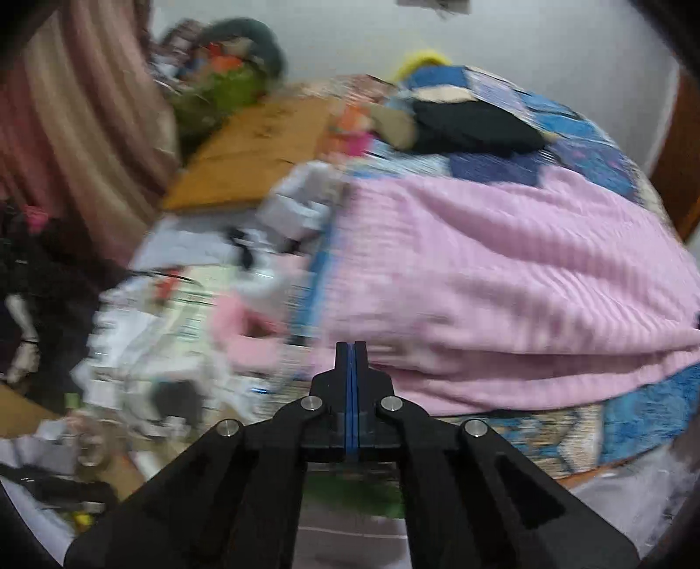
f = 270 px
Which is at a greater distance from the camera, pixel column 565, row 366 or pixel column 352, row 370? It would be pixel column 565, row 366.
Checking: how far is pixel column 299, row 209 from the wooden board at column 258, row 148? Don't guess: give skip if it isn't shown. My estimate is 279mm.
How far back from the lens is pixel column 572, row 382? Roughly 123mm.
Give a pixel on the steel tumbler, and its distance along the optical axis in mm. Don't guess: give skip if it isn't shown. skip
